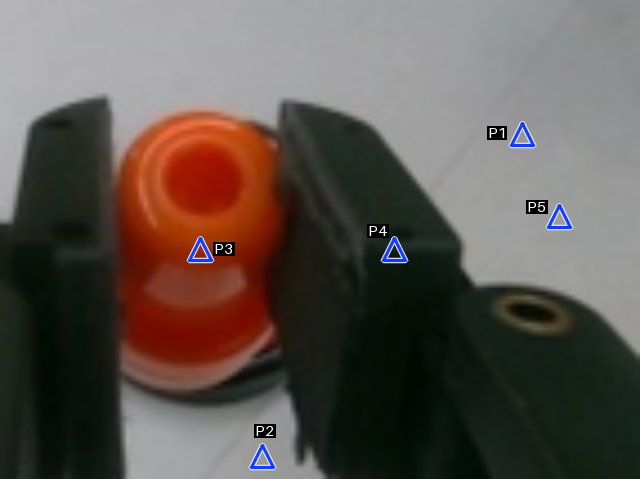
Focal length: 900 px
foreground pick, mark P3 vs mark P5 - Mark P3.
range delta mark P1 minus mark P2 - 10.9 cm.
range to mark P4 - 8.2 cm.
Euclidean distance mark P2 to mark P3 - 13.5 cm.
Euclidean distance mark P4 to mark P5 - 24.0 cm.
